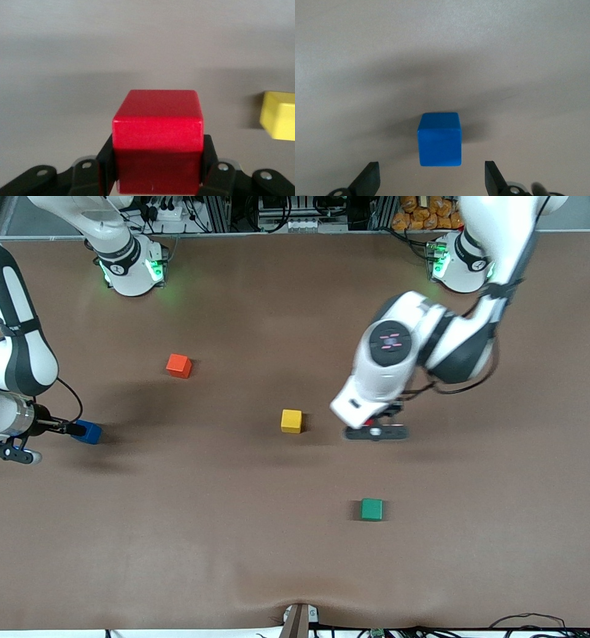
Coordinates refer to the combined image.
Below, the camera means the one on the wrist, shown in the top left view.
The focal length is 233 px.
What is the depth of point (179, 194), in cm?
13.7
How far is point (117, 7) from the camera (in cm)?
31.5
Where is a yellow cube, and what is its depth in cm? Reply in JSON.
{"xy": [289, 117], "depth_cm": 29.2}
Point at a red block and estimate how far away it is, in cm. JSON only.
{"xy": [157, 128], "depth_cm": 12.8}
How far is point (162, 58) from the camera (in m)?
0.33
